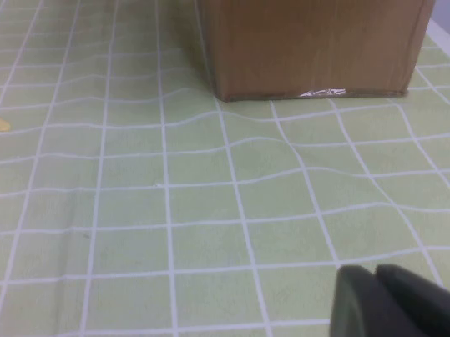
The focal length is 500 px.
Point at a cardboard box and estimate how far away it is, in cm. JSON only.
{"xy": [312, 42], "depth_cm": 39.7}
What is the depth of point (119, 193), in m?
0.35
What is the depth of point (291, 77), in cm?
41.8
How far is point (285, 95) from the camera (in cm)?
43.0
